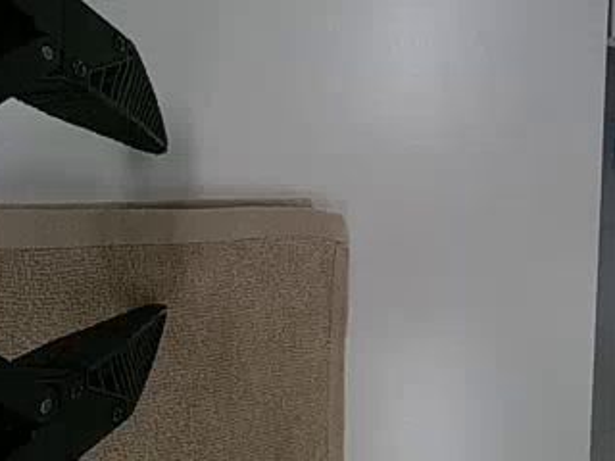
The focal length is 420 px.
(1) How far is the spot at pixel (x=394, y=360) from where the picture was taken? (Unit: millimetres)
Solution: 261
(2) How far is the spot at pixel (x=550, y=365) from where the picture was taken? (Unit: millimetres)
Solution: 312
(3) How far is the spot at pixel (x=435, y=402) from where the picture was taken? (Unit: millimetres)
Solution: 274
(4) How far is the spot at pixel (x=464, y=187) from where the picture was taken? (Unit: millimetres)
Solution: 269
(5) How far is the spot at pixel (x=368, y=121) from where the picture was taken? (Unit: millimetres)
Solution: 241
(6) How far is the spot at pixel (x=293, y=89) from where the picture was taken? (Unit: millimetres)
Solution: 223
